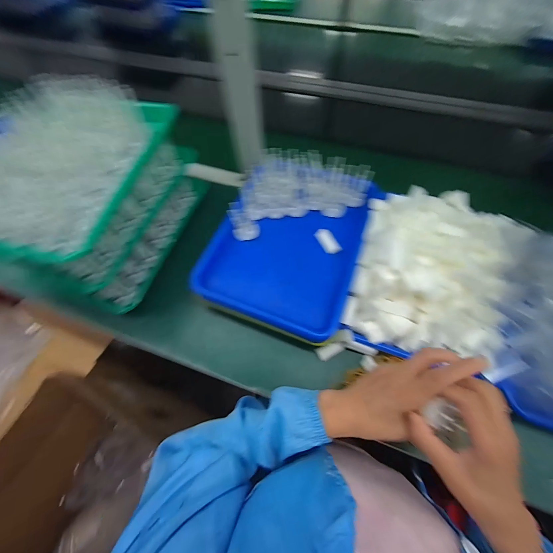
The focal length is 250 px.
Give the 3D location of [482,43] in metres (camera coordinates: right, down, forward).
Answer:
(0.730, -0.826, 0.890)

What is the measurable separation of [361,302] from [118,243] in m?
0.41

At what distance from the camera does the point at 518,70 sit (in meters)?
0.96

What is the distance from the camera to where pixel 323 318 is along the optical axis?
1.305ft

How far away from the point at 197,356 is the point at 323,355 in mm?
261

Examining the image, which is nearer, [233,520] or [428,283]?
[233,520]

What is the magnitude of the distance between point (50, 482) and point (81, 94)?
0.87 m

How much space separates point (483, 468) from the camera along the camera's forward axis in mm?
228

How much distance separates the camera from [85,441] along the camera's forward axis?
0.70m

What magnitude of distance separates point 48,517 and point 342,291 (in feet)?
3.06

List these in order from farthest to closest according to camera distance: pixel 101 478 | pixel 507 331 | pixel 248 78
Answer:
pixel 101 478 > pixel 248 78 > pixel 507 331

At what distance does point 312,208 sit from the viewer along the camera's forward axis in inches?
19.01

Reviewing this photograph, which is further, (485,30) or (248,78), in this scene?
(485,30)

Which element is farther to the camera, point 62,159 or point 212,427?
point 62,159

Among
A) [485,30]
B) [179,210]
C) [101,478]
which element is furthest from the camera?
[485,30]

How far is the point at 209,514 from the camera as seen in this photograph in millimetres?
209

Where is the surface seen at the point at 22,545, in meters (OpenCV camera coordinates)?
(-0.603, 0.639, 0.597)

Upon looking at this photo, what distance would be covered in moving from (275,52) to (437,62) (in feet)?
2.53

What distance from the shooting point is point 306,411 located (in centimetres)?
29.7

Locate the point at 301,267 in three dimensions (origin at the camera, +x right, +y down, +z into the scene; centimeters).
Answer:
(4.5, -1.7, 45.4)

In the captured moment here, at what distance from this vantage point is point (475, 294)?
0.38 meters

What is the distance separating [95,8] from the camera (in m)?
0.98

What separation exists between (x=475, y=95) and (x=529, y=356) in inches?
52.28
